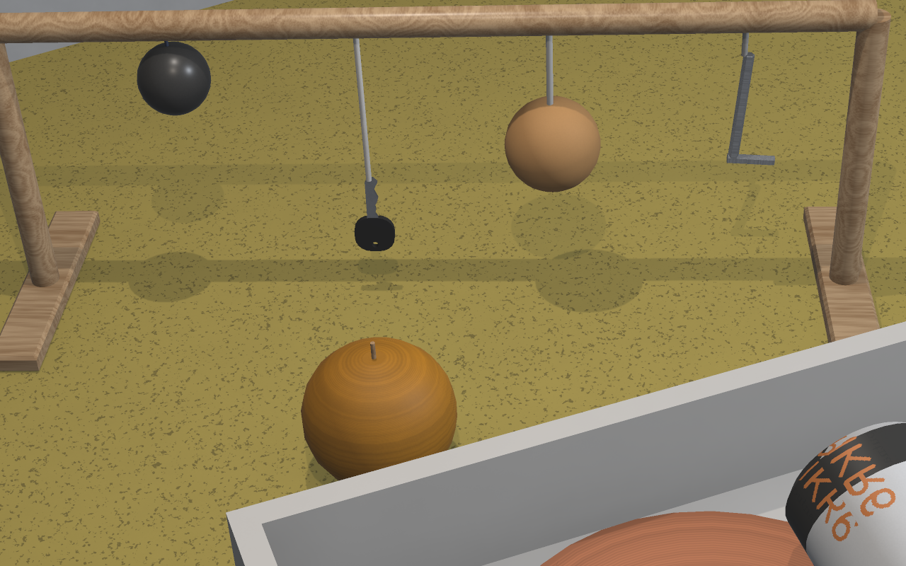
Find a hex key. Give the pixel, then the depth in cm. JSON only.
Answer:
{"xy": [740, 117], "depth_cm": 94.3}

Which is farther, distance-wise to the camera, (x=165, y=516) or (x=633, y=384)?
(x=633, y=384)

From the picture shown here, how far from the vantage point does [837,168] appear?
3.708 feet

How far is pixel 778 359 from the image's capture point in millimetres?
850

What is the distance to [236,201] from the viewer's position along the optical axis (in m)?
1.131

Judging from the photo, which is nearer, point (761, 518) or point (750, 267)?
point (761, 518)

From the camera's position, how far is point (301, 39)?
131.9 cm

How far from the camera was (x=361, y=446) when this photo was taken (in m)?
0.846

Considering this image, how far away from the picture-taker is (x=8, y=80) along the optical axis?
95.6 centimetres

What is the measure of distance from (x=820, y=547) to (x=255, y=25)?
425 mm

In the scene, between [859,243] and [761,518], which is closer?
[761,518]

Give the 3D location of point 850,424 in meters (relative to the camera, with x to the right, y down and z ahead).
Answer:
(0.214, 0.076, 0.879)

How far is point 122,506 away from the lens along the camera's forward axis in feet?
2.927

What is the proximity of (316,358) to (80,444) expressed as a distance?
0.149 m

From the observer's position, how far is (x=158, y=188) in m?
1.150

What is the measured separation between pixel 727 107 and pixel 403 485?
52.4 centimetres

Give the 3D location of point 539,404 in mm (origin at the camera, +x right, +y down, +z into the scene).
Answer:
(50, 70, 944)

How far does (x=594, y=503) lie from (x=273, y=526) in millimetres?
173
